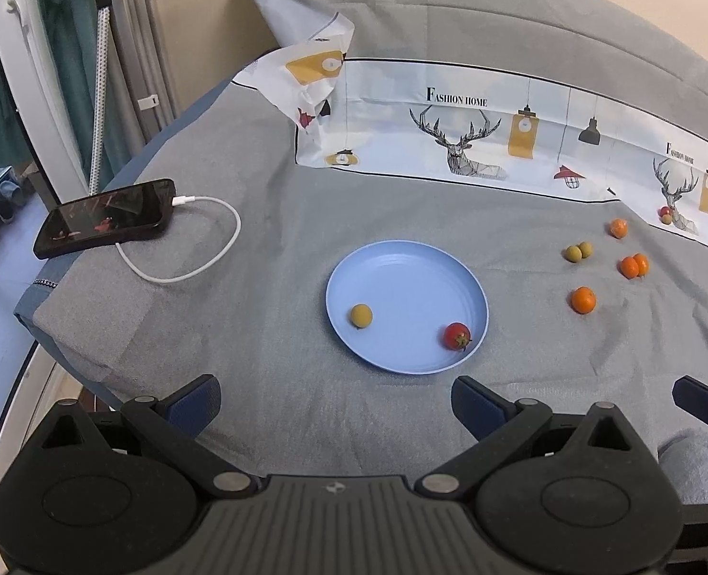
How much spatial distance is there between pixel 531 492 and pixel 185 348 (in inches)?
11.60

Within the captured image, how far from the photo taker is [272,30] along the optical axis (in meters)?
0.548

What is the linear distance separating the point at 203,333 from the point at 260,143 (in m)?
0.277

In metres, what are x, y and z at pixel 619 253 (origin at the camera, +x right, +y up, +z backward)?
(0.480, 0.063, -0.509)

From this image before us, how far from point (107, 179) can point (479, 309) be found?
2.841ft

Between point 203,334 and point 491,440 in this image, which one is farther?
point 203,334

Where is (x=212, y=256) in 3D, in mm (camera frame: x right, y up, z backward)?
(-139, 31, -330)

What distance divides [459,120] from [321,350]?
1.808 ft

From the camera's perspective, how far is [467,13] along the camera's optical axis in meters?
0.503

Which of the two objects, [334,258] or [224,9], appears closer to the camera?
[334,258]

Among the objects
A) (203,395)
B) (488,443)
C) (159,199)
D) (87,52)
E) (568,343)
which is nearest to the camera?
(488,443)

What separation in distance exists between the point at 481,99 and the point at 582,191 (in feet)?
0.911

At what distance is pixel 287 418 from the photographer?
0.340 m

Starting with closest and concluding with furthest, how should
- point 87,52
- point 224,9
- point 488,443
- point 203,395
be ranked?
point 488,443 → point 203,395 → point 87,52 → point 224,9

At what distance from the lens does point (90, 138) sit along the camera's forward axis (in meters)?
0.679

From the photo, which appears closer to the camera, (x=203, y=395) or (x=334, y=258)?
(x=203, y=395)

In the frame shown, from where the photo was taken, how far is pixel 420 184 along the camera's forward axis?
0.600 m

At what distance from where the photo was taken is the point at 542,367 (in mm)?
379

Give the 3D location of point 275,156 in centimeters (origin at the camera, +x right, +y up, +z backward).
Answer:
(-10.9, 18.6, -47.0)

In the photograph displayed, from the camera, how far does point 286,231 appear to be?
50.0cm

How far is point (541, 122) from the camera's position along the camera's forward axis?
615mm

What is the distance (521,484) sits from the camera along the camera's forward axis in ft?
0.184

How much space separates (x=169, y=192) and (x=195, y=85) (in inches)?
31.13
